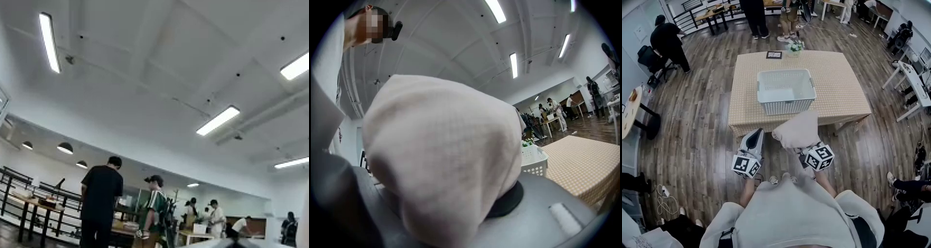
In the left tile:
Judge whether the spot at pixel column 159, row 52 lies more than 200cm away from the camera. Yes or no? yes
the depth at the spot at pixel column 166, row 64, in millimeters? 3311mm
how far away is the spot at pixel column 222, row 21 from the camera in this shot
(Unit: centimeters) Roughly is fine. 219cm
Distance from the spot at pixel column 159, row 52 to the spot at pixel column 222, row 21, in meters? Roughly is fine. 1.26m
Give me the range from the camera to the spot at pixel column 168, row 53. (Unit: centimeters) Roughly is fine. 308cm
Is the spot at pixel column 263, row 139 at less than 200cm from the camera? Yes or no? no
